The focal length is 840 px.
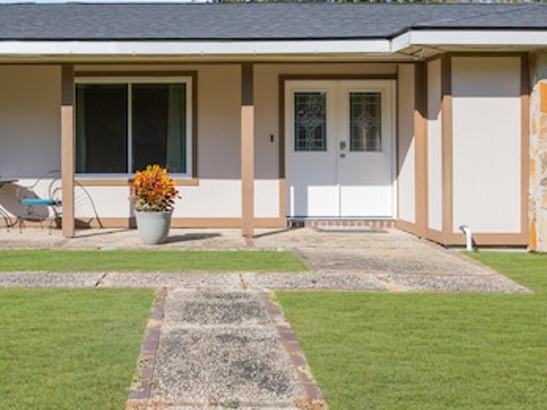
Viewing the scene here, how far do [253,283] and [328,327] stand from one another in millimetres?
1851

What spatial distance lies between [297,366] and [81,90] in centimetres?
851

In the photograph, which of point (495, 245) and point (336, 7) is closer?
point (495, 245)

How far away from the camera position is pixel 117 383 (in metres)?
4.78

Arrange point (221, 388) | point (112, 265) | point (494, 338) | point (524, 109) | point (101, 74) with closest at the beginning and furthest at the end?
point (221, 388) → point (494, 338) → point (112, 265) → point (524, 109) → point (101, 74)

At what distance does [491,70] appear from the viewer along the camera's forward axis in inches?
421

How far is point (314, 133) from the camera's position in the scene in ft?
42.8

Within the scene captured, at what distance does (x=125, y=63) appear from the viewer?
12.6 metres

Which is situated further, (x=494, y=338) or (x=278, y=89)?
(x=278, y=89)

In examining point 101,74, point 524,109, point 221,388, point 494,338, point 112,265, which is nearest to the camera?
point 221,388

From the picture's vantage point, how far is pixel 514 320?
6.78m

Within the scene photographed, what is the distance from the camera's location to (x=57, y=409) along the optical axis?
4.30m

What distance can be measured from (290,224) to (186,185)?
1.71 metres

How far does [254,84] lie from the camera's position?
42.1 feet

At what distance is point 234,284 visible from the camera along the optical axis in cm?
798

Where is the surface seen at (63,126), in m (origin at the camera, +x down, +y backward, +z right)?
(-1.04, -11.05, -2.81)

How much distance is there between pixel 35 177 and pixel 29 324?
693 cm

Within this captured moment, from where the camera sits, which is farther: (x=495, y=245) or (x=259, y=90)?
(x=259, y=90)

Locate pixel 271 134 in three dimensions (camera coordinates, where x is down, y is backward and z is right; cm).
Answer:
(-108, -1290, -3)

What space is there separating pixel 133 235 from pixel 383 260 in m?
3.82

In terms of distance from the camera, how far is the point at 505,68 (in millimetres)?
10704

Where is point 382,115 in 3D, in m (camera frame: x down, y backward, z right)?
(-1.38, -13.09, 1.66)

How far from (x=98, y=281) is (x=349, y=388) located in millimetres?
3831
